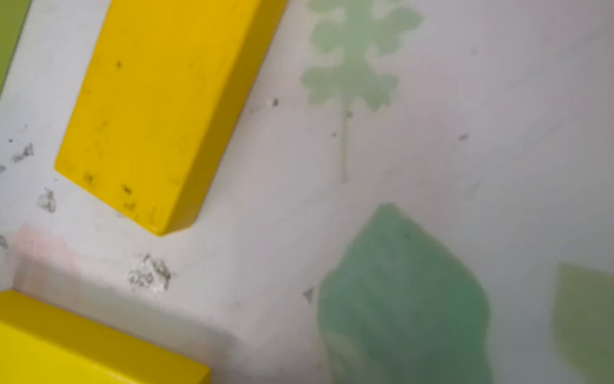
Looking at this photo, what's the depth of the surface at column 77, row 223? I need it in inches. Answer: Roughly 4.0 inches.
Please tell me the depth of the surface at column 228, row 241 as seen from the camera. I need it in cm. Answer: Roughly 9.4 centimeters.
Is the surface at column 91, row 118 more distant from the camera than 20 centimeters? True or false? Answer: False.
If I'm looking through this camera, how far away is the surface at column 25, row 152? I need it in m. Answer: Roughly 0.102 meters.
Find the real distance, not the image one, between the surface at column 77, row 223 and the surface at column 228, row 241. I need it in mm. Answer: Roughly 40 millimeters.
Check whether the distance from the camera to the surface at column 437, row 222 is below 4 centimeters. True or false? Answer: False.
